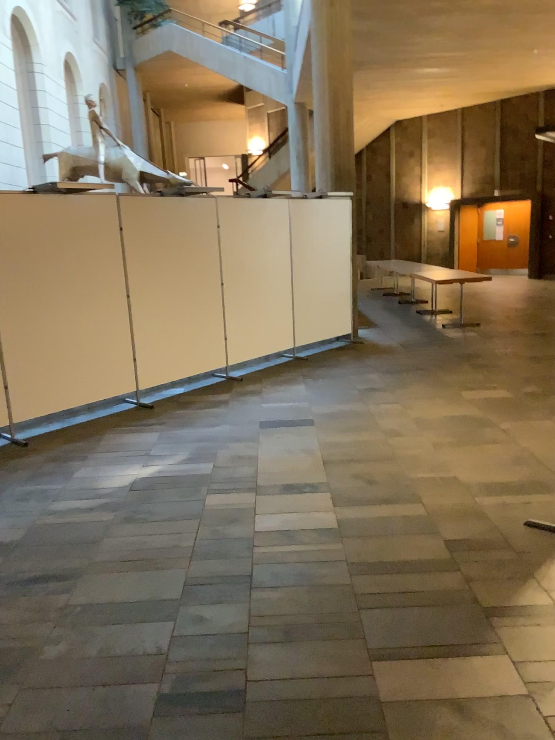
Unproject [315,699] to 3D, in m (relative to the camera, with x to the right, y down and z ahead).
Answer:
(0.13, 1.13, 2.06)

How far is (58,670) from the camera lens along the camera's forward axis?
7.42 ft

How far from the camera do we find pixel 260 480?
3.95 metres

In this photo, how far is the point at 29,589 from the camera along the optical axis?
2.81m

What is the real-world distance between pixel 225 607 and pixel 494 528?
145 cm

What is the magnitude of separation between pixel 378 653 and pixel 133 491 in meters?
2.02

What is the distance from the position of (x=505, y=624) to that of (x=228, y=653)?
1.08 metres

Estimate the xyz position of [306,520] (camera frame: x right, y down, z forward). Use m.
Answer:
(0.16, 0.86, 3.35)

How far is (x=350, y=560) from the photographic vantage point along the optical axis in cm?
291

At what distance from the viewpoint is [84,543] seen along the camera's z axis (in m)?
3.20

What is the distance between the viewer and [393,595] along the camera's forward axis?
2619 mm

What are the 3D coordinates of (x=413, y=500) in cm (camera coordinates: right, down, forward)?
(79, 79, 353)

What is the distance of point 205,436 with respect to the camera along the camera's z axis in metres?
4.85

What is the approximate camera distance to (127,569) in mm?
2930

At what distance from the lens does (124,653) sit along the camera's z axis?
7.66ft
